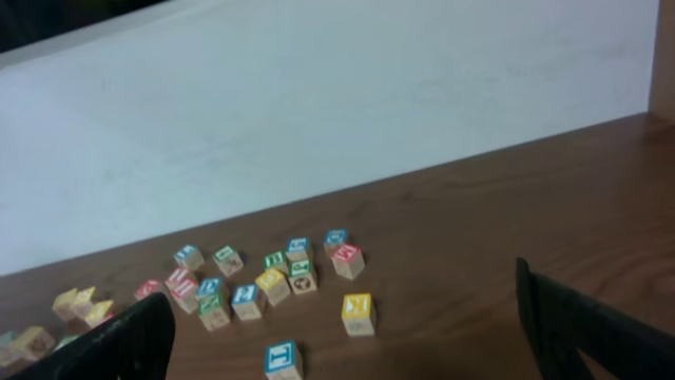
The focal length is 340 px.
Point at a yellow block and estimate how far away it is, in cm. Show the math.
Pixel: (357, 305)
Edges: (343, 306), (370, 306)
Size in pixels = 370 - 343 = 27 px
Real size ≈ 3.0 cm
Distance from the camera = focal length × real size / size in pixels = 340 × 3.0 / 27 = 37.8 cm
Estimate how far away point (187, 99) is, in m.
0.57
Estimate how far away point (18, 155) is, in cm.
59.6
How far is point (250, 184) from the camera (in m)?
0.64
